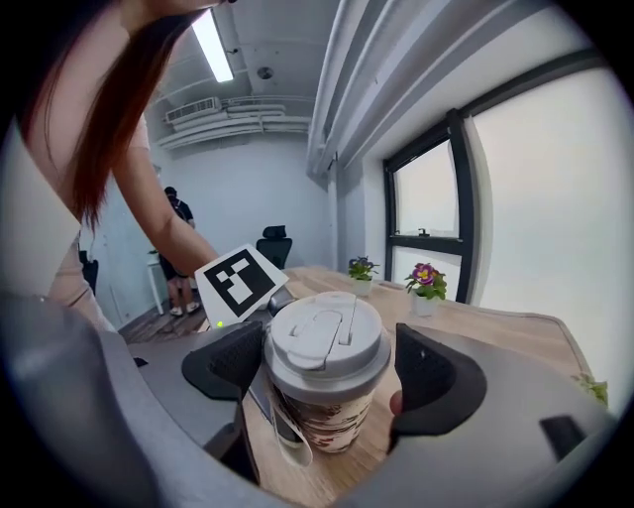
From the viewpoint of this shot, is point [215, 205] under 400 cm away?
Yep
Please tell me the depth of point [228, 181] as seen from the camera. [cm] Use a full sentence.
The distance from the camera to point [228, 181] is 214.0 cm.
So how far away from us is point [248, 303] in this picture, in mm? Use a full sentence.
Point [248, 303] sits 126 mm from the camera.
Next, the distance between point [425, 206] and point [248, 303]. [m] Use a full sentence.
Measured point to point, point [425, 206] and point [248, 303] are 1.377 m apart.
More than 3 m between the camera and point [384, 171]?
Nope
